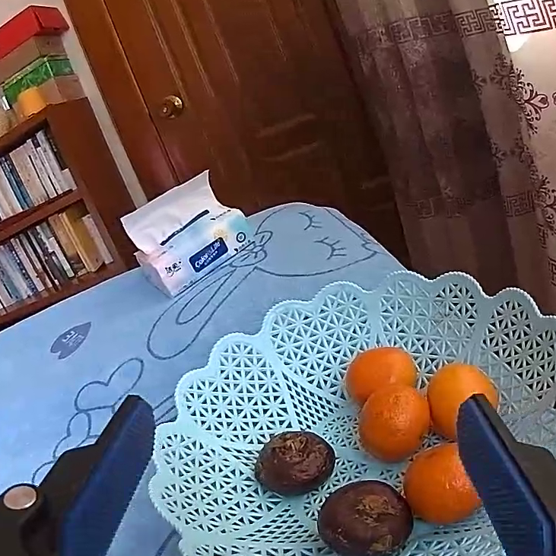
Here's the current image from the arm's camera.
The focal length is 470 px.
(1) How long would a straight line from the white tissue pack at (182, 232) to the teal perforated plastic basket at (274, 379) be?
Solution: Roughly 30.6 cm.
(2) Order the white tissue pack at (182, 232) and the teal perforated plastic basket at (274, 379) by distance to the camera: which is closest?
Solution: The teal perforated plastic basket is closest.
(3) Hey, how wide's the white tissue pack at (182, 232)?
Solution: I'd say 12.8 cm.
